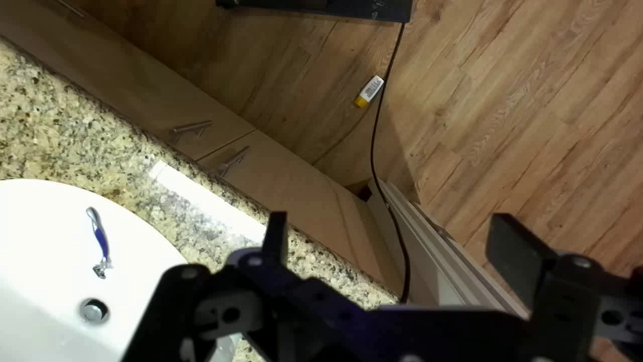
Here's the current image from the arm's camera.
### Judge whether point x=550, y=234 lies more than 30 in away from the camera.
Yes.

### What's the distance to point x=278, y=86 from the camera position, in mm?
1323 mm.

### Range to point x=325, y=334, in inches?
3.2 in.

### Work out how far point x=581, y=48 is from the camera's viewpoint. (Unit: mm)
1295 mm.

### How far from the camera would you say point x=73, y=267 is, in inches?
23.6 in.

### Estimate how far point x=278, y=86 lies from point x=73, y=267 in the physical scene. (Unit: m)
0.904 m.

